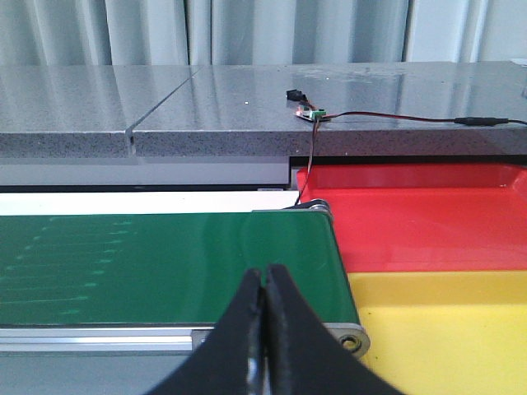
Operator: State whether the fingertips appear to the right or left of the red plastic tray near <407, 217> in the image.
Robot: left
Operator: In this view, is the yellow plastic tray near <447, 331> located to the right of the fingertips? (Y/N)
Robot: Y
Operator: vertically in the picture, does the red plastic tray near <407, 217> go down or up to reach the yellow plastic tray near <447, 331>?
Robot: down
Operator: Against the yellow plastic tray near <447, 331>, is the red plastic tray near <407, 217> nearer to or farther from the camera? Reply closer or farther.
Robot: farther
